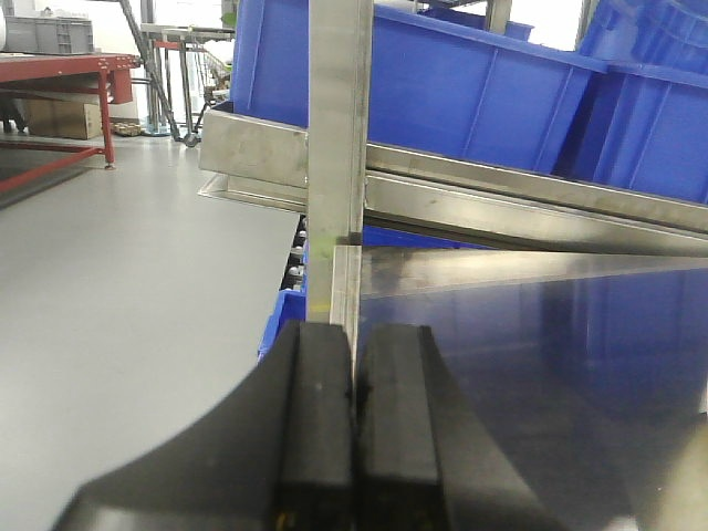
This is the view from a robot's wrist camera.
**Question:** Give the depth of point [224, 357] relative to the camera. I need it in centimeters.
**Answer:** 151.6 centimeters

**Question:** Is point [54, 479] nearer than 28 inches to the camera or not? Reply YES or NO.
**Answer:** NO

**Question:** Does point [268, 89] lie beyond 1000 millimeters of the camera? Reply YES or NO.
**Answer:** NO

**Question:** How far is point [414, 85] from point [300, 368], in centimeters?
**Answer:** 61.6 centimeters

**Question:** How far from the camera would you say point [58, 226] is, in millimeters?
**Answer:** 2454 millimeters

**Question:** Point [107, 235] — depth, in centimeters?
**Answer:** 238.7 centimeters

